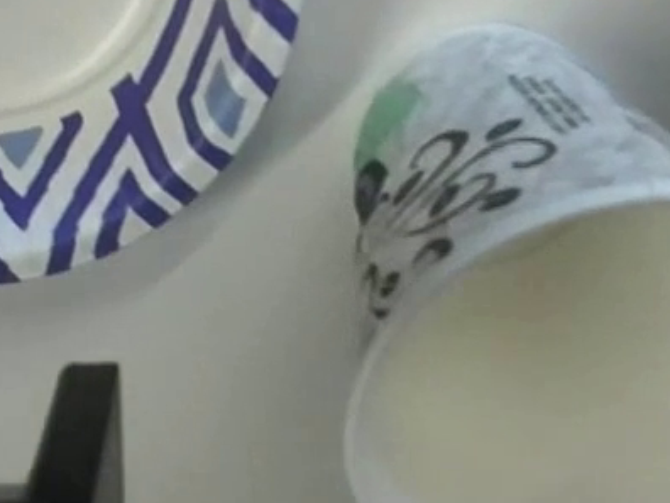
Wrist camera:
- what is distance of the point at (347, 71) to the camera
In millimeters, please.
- It's 292 mm away.
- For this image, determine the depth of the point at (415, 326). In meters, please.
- Looks like 0.203 m.
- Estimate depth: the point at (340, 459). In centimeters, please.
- About 35.2 cm from the camera.
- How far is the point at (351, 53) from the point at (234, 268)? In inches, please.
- Around 2.5 in, point to point.
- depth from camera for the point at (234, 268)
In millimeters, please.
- 316 mm, roughly.
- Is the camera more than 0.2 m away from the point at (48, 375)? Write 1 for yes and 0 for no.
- 1
